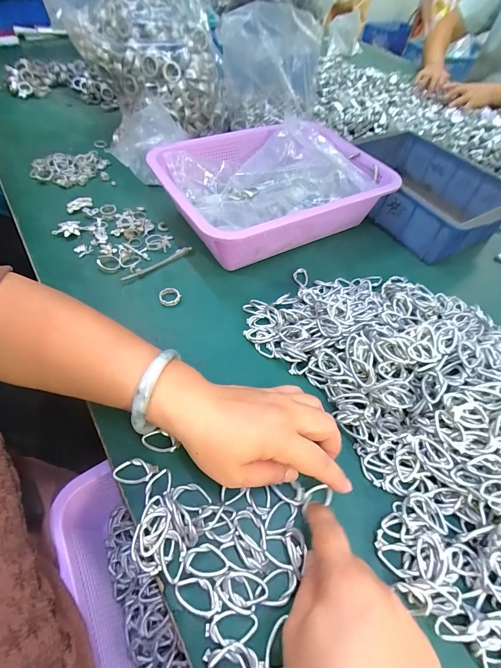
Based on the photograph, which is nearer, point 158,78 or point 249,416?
point 249,416

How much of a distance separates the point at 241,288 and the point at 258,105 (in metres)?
0.371

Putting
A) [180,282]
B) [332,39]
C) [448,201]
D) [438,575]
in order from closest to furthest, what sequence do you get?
1. [438,575]
2. [180,282]
3. [448,201]
4. [332,39]

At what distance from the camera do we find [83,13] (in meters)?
0.427

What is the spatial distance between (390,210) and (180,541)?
1.600ft

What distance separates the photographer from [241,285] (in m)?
0.395

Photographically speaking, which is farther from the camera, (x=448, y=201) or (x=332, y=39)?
(x=332, y=39)

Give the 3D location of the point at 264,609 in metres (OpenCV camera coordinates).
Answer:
(0.010, 0.191, 0.212)

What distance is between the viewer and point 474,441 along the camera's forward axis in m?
0.251

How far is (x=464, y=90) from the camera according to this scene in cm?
77.2

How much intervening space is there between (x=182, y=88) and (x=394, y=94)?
2.006 ft

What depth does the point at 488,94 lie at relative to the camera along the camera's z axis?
763 millimetres

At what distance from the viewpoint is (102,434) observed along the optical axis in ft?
0.900

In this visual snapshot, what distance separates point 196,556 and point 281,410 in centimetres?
12.4

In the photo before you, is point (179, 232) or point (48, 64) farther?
point (48, 64)

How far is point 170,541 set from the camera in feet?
0.752

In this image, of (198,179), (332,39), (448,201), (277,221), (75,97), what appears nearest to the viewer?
(277,221)

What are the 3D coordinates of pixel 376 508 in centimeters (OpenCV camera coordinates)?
(10.4, 14.4, 25.4)

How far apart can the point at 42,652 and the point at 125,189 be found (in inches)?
21.09

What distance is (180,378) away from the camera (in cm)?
23.5

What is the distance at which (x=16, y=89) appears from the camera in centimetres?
65.3

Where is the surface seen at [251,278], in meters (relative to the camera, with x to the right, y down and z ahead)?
(0.001, -0.072, 0.402)

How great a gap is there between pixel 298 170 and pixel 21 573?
504 millimetres
